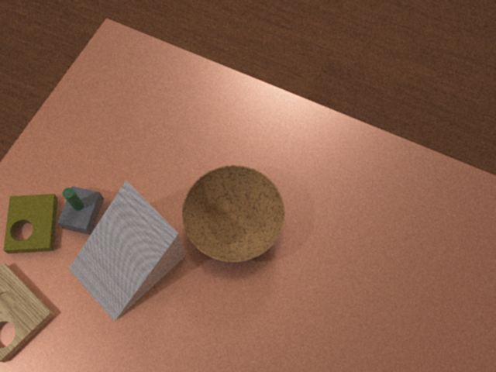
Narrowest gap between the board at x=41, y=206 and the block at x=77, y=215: 0.5 inches
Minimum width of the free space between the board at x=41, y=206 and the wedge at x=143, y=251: 1.5 inches
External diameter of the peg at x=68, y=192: 0.6 inches
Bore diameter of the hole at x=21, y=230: 1.3 inches
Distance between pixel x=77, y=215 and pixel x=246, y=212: 9.8 inches
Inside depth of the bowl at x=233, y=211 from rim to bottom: 1.9 inches
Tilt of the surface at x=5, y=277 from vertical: 90°
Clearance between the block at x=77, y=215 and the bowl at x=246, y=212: 5.2 inches
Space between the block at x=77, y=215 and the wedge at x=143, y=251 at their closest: 0.7 inches
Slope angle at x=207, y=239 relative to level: 45°
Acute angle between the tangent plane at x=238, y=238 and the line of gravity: 90°
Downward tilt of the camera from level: 67°
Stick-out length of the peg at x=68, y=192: 2.0 inches
